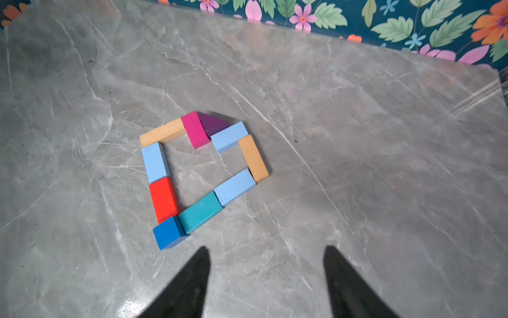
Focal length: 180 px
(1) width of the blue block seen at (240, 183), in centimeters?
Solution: Approx. 3.0 cm.
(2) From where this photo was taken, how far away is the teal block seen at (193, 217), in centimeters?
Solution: Approx. 26.7 cm.
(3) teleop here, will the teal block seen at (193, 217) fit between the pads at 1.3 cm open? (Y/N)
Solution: N.
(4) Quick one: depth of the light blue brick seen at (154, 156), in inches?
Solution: Approx. 11.8 in.
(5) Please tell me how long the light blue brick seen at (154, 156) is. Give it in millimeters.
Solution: Approx. 60 mm.
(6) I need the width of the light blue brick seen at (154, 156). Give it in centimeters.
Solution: Approx. 3.4 cm.
